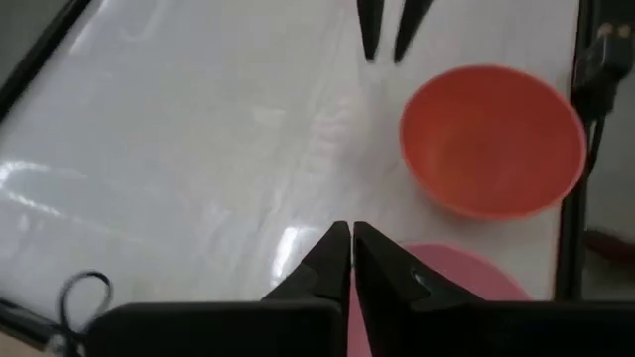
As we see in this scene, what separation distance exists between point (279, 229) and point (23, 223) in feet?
1.02

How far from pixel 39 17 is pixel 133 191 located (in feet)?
1.14

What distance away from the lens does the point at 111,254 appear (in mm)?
355

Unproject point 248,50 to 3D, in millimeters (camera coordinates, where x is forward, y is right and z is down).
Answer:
(436, -98, -179)

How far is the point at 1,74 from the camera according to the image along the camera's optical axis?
1.493ft

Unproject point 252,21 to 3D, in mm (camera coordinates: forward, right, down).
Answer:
(452, -96, -226)

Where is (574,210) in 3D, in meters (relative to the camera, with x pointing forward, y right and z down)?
(0.318, 0.254, 0.030)

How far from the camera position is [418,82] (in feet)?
1.27

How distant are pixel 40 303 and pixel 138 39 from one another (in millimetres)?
363

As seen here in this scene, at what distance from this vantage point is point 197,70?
434 mm

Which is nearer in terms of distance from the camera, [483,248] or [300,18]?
[483,248]

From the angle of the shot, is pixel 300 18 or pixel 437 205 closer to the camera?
pixel 437 205

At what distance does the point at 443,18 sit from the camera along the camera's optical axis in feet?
1.34

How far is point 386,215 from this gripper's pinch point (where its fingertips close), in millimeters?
238

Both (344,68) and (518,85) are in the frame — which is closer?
(518,85)

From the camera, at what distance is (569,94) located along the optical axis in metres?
0.35

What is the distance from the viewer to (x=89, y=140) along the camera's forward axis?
1.355 feet

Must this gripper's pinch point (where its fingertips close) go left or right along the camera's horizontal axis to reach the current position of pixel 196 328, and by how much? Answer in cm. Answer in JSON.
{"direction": "left", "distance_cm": 2.4}

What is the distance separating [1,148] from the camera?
42.0 cm

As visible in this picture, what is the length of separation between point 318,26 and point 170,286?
1.216 feet

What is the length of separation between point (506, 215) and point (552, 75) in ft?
0.72

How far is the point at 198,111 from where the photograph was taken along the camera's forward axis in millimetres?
411

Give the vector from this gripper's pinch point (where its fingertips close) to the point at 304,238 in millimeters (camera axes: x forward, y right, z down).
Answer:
(232, -28, 42)

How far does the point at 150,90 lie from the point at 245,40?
14.6 cm

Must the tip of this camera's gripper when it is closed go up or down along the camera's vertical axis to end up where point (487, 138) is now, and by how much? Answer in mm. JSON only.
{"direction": "up", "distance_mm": 64}
